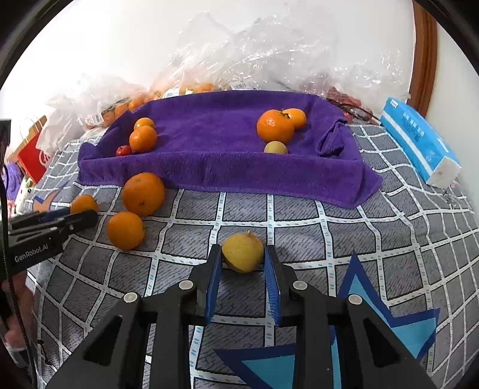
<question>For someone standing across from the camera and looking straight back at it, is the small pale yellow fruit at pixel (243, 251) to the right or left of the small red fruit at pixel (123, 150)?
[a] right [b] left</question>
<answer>[b] left</answer>
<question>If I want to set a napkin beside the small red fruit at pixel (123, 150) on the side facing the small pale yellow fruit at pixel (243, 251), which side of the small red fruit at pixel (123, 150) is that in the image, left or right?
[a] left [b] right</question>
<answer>[b] right</answer>
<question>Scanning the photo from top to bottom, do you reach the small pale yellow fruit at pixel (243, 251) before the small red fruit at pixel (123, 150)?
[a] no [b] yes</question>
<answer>[a] no</answer>
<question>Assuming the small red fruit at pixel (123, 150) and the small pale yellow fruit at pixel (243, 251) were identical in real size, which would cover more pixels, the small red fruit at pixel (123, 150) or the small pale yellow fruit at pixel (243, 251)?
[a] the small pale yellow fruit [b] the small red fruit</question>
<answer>[a] the small pale yellow fruit</answer>
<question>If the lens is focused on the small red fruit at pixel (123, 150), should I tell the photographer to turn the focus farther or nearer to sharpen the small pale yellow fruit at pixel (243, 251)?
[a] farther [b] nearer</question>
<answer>[b] nearer</answer>
